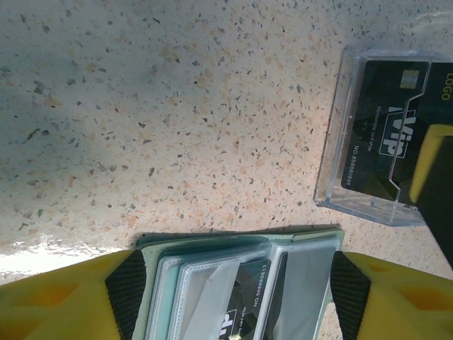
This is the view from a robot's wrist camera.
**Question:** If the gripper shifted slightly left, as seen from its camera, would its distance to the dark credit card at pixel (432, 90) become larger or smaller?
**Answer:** larger

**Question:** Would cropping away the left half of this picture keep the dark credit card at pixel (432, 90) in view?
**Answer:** yes

